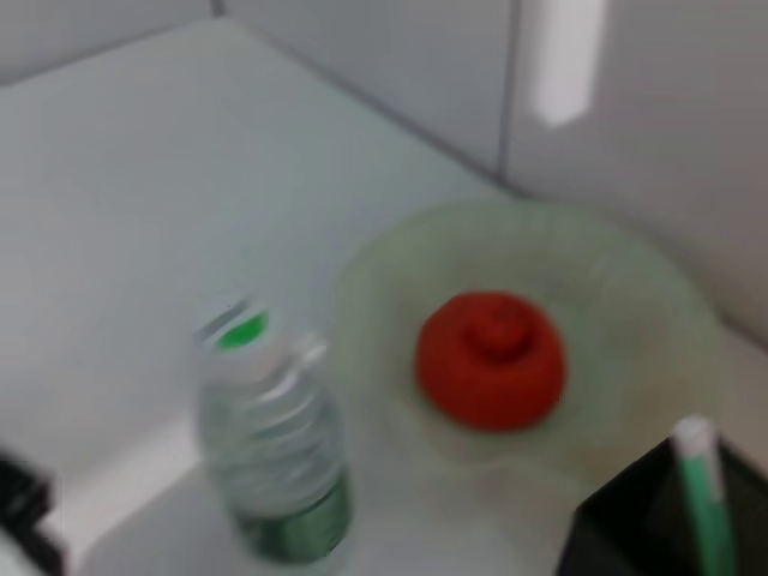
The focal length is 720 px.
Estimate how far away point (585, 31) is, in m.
0.450
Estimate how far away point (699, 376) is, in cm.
40.8
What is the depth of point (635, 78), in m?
0.439
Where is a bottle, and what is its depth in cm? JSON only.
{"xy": [279, 462], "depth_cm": 28.2}
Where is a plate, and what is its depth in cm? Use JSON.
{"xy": [648, 281], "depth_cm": 44.4}
